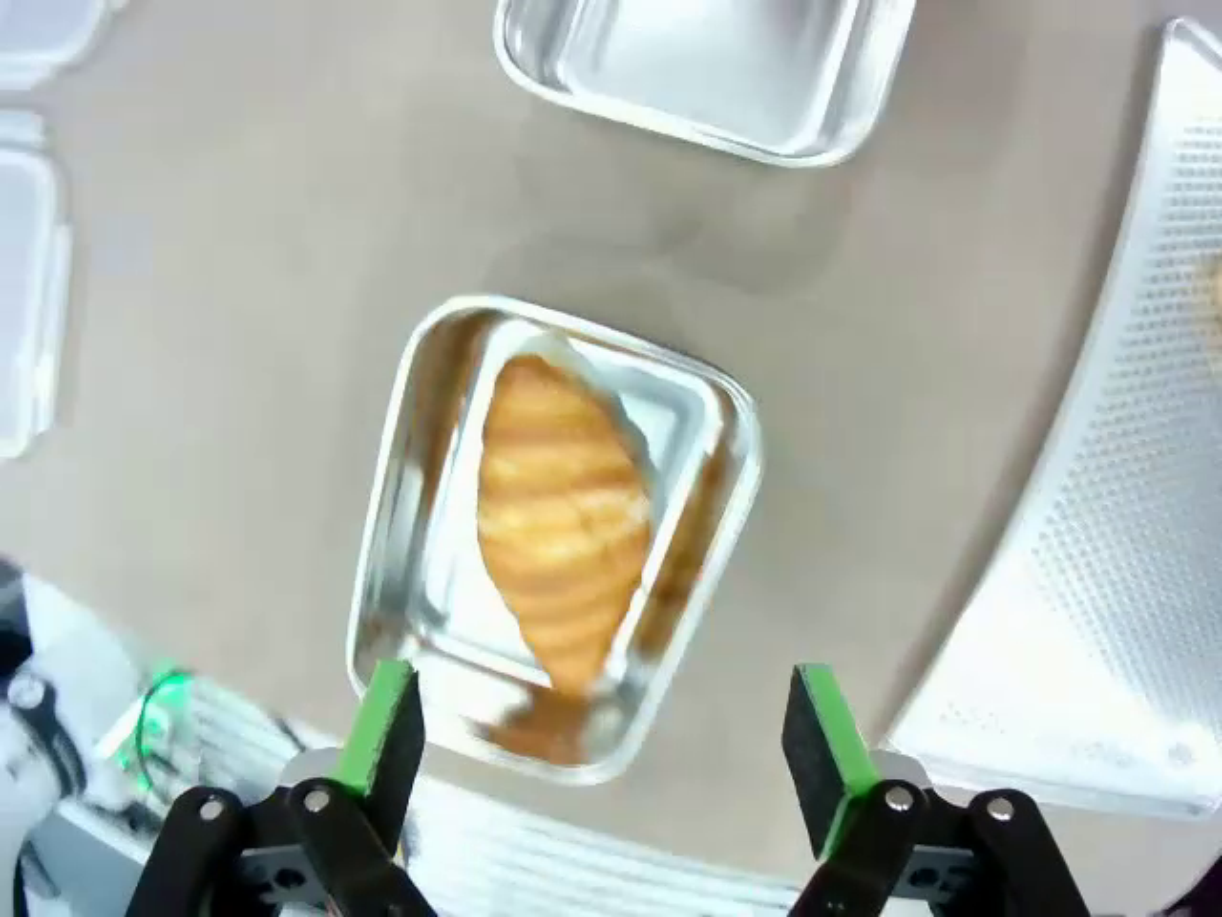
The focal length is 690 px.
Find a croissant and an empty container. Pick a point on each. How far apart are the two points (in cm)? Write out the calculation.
Croissant: at (560, 518), depth ~ 25.5 cm
Empty container: at (697, 67), depth ~ 23.2 cm
Gap in the image plane ~ 17.9 cm
Depth gap = 25.5 - 23.2 = 2.3 cm
Straight-line distance = sqrt(gap in the image plane**2 + depth gap**2) = sqrt(17.9**2 + 2.3**2) = 18.0 cm
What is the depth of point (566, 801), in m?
0.35
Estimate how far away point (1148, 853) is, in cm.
34.0
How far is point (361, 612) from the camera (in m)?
0.27
